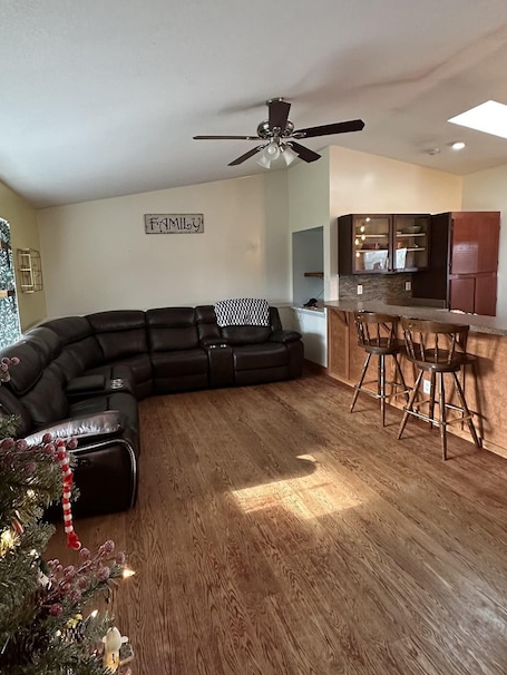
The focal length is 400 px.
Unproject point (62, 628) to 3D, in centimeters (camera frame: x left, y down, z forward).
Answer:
(42, 63, 88)

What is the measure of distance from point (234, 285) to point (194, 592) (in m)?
4.76

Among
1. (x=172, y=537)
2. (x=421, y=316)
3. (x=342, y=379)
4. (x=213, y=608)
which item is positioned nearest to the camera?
(x=213, y=608)

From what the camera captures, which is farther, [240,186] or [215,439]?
[240,186]

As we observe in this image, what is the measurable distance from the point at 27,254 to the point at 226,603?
3923mm

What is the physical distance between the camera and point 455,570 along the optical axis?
80.6 inches

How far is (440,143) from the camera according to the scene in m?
4.54

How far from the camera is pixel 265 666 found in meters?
1.57

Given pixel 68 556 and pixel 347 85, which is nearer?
pixel 68 556

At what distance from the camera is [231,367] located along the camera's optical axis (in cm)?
502

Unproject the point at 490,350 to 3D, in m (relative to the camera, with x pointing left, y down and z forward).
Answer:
(-1.72, 0.08, 3.13)

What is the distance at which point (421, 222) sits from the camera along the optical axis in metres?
5.30

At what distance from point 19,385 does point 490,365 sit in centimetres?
335

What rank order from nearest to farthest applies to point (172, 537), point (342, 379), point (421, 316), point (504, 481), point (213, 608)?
point (213, 608), point (172, 537), point (504, 481), point (421, 316), point (342, 379)

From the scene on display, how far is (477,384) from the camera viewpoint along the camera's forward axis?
3.28 m

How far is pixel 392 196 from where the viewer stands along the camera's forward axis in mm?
5306

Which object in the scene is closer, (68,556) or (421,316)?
(68,556)

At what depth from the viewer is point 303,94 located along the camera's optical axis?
3011mm

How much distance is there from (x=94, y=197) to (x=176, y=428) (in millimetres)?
3367

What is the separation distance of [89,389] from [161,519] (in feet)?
4.84

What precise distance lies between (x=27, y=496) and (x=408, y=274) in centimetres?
556

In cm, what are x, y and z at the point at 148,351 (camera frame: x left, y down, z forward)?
(140, 17, 521)

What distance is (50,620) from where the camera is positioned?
31.7 inches
